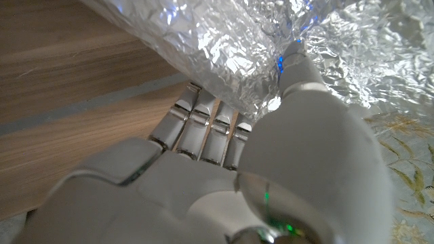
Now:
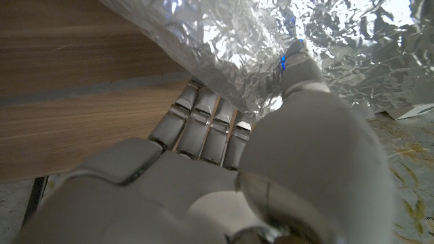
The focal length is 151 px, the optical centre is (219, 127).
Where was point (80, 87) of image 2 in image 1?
[56, 110]
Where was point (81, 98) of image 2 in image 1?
[59, 121]
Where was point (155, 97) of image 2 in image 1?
[137, 109]
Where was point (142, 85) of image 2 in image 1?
[120, 99]
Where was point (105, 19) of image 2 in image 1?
[68, 37]
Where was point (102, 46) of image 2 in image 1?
[71, 65]
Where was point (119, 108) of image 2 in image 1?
[101, 125]
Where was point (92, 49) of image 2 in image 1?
[61, 70]
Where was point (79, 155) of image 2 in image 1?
hidden
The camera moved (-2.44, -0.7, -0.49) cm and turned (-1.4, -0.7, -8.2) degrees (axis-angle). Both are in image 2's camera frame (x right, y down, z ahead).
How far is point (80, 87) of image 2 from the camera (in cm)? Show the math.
Same point in image 1: (56, 110)
Lens distortion: small
Without the rotation = (56, 110) rotated by (1.4, 0.7, 8.2) degrees = (63, 84)
Disparity in x = 63 - 80 = -17 px
Pixels from centre = 63 - 219 = -156 px
Depth = (focal length * move right - pixels from centre * move ahead) / disparity = (151 * (-2.44) - (-156) * (-0.49)) / (-17) = (-368.44 - 76.44) / (-17) = -444.88 / (-17) = 26.2 cm
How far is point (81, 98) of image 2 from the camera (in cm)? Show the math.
Same point in image 1: (59, 121)
Lens distortion: small
Without the rotation = (59, 121) rotated by (1.4, 0.7, 8.2) degrees = (65, 95)
Disparity in x = 65 - 81 = -16 px
Pixels from centre = 65 - 219 = -154 px
Depth = (focal length * move right - pixels from centre * move ahead) / disparity = (151 * (-2.44) - (-154) * (-0.49)) / (-16) = (-368.44 - 75.46) / (-16) = -443.9 / (-16) = 27.7 cm
